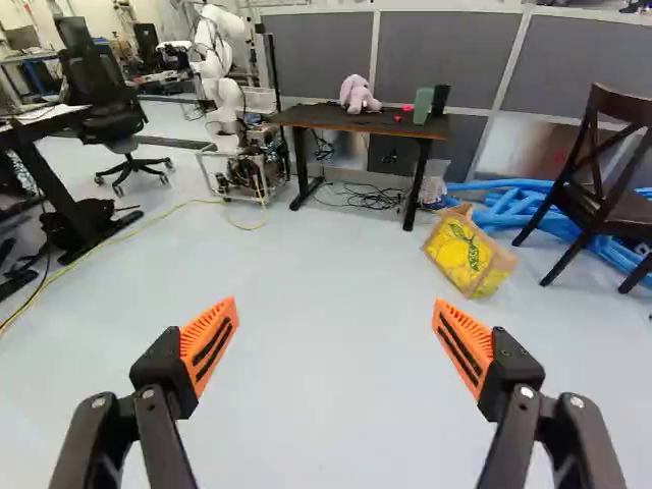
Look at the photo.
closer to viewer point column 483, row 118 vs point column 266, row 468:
point column 266, row 468
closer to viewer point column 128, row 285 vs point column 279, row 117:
point column 128, row 285
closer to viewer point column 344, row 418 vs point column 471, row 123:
point column 344, row 418
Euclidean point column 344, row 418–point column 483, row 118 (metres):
1.97
